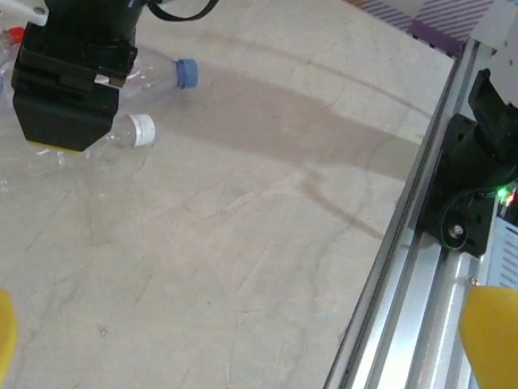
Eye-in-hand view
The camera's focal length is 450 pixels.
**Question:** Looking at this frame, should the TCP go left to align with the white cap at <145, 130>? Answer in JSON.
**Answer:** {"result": true}

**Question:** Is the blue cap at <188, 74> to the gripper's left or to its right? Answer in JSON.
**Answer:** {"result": "left"}

